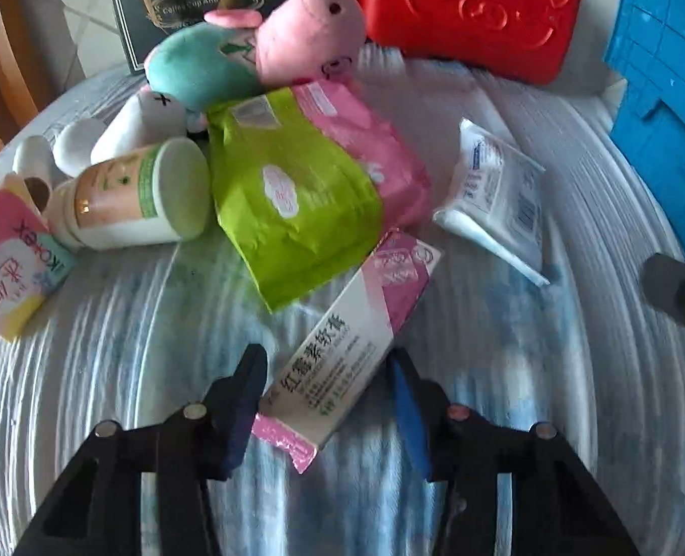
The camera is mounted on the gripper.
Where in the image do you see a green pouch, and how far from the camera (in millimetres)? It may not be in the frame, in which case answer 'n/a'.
(294, 199), 125 millimetres
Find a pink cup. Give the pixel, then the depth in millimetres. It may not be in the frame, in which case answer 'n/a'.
n/a
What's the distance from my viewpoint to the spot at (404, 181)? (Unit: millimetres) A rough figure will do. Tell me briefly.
Approximately 138 millimetres.
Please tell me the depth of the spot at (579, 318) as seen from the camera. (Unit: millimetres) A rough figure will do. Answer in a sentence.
I'd say 139 millimetres.
